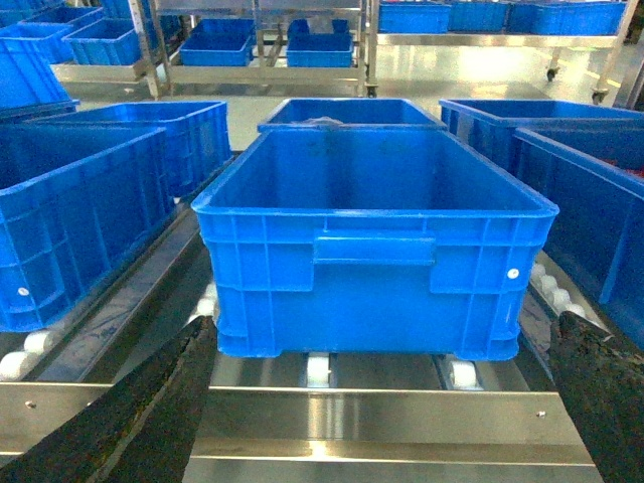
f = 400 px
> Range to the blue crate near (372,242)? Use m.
Its depth is about 0.330 m.
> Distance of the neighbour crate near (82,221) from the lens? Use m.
It's roughly 0.501 m from the lens.
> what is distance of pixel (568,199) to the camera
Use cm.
That's 57.7 cm.
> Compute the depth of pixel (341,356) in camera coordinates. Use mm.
That's 426 mm.
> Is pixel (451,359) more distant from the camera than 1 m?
Nope.
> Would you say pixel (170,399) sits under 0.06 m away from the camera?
Nope.
